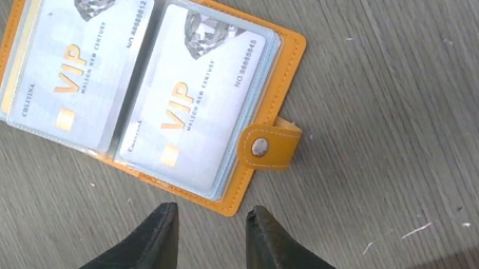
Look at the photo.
**Question:** What's the distance from my viewpoint to the card holder at x=144, y=74, in centimeters? No need to be exact.
**Answer:** around 24 centimeters

**Question:** Width of the pale credit card at x=206, y=51 please. (Unit: centimeters) No need to be exact.
**Answer:** around 5 centimeters

**Question:** What distance separates the pale credit card at x=206, y=51 from the camera, in centimeters? No need to be exact.
**Answer:** around 23 centimeters

